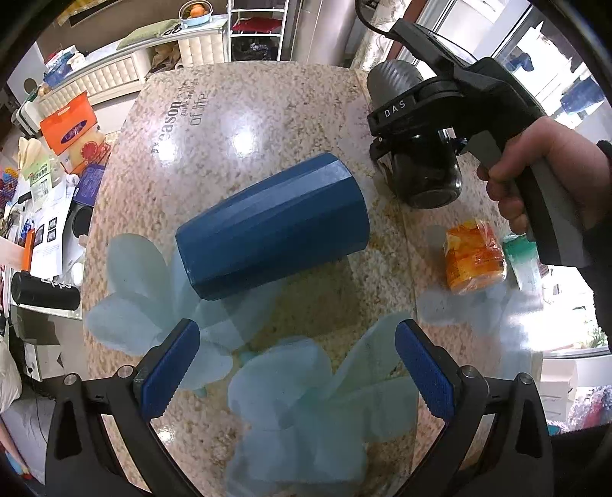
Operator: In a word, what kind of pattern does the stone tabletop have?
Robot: Speckled
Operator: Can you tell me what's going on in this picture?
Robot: A dark blue faceted object lies on a stone tabletop with pale blue petal-like shapes, while a hand at the right holds a black gripper device and household clutter surrounds the table.
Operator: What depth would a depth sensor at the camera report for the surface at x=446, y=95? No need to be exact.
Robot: approximately 104mm
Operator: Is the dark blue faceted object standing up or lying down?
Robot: It is lying on its side.
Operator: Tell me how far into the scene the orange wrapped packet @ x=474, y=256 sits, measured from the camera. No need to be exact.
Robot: approximately 165mm
